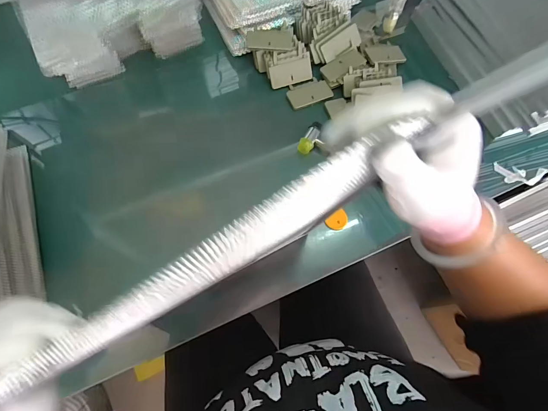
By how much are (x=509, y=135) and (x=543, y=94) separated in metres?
0.094

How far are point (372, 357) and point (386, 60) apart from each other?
1.799 feet

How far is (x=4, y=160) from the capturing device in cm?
45.9

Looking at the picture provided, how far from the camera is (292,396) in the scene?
27.8cm

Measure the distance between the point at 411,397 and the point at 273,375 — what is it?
5.00 inches

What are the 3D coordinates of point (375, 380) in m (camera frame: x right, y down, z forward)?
(0.086, 0.149, 0.266)

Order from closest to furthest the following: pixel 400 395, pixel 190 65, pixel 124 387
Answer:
1. pixel 400 395
2. pixel 190 65
3. pixel 124 387

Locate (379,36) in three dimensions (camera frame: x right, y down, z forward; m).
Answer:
(0.218, -0.351, 0.642)

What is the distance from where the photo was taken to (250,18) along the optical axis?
57.4cm

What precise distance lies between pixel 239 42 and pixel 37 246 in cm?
50.8

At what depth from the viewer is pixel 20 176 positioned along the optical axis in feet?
1.576

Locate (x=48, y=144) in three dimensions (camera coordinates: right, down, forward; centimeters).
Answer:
(-68.6, -18.6, 91.6)

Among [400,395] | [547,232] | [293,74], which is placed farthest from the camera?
[547,232]

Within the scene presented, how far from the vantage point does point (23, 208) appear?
1.510 feet

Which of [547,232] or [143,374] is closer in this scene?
[547,232]

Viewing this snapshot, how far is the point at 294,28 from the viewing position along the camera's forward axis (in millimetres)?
638

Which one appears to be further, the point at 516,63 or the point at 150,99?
the point at 150,99

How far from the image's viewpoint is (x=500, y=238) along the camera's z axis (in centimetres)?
26.8

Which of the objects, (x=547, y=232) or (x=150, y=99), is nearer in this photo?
(x=150, y=99)

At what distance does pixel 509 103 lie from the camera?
1.779 feet

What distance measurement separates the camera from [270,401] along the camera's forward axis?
27.7 centimetres

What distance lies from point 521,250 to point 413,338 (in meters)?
1.005

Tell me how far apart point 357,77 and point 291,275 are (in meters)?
0.396
